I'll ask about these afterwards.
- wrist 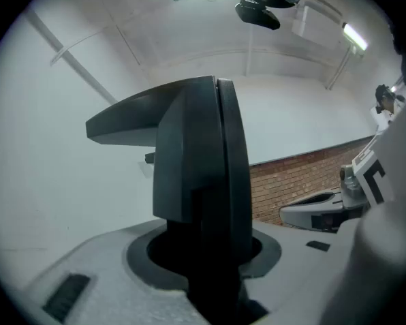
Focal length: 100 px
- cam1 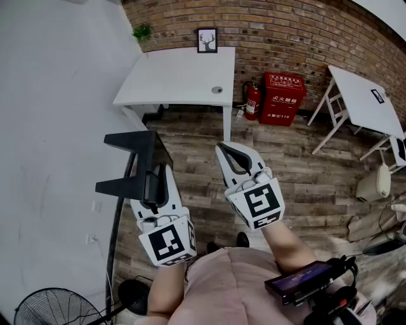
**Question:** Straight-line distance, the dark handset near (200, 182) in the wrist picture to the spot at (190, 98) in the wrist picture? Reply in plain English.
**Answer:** The distance of the dark handset near (200, 182) in the wrist picture from the spot at (190, 98) in the wrist picture is about 6.6cm.

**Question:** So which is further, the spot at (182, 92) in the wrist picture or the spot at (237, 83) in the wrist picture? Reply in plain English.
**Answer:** Comparing the spot at (237, 83) in the wrist picture and the spot at (182, 92) in the wrist picture, the more distant object is the spot at (237, 83) in the wrist picture.

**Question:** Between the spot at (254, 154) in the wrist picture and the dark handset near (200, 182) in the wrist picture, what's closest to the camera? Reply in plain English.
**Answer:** Comparing the spot at (254, 154) in the wrist picture and the dark handset near (200, 182) in the wrist picture, the smaller distance from the camera belongs to the dark handset near (200, 182) in the wrist picture.

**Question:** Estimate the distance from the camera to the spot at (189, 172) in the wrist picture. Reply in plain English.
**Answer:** Along the camera's viewing axis, the spot at (189, 172) in the wrist picture is 6.7cm out.

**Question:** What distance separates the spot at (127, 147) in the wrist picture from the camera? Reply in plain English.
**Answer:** The camera's distance to the spot at (127, 147) in the wrist picture comes out to 95.0cm.

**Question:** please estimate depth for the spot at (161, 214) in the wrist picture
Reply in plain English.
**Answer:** The spot at (161, 214) in the wrist picture sits 7.0cm from the camera.

